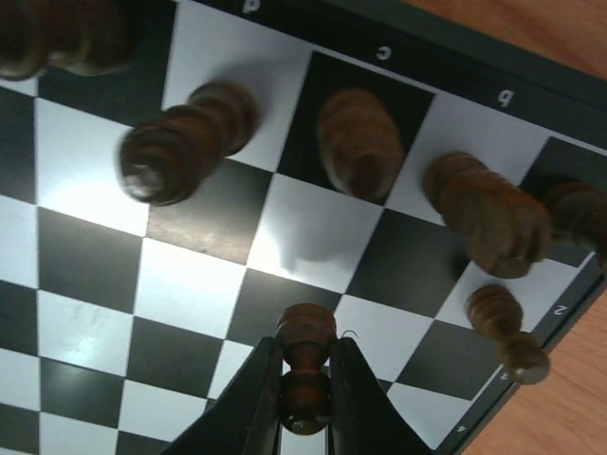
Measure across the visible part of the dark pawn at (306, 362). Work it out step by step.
Physical size ≈ 2.9 cm
Edge pixels: (306, 304), (306, 434)
Apparent size = 434 - 304 = 130 px
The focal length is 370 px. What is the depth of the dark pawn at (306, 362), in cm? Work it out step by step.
Distance from the camera = focal length * physical size / apparent size = 370 * 2.9 / 130 = 8.3 cm
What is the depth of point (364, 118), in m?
0.066
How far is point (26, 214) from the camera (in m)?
0.108
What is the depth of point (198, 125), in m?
0.059
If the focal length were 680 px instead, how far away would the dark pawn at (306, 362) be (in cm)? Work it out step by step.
Distance from the camera = focal length * physical size / apparent size = 680 * 2.9 / 130 = 15.2 cm
